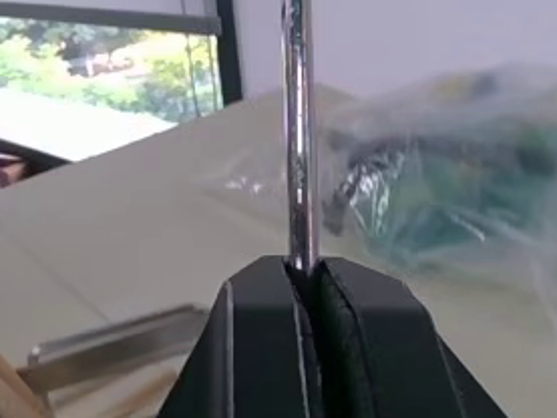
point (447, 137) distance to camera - 53 cm
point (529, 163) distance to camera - 53 cm
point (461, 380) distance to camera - 7 cm
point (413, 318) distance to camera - 8 cm
